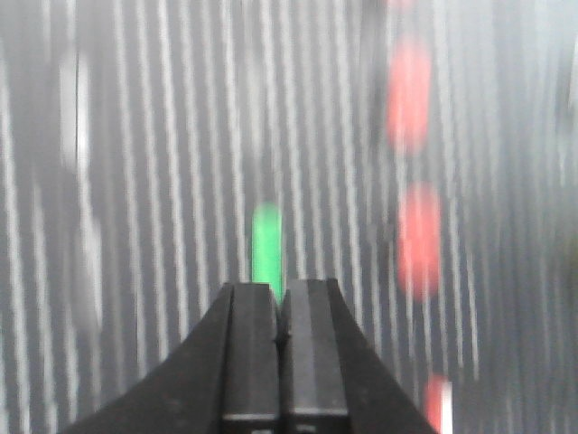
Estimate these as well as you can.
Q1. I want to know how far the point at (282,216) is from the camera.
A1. 35cm

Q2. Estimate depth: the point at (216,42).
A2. 34cm

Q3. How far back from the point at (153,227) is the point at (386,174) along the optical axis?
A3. 5cm

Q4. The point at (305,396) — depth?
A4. 7cm

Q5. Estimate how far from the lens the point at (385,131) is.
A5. 38cm

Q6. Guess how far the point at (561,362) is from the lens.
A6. 42cm

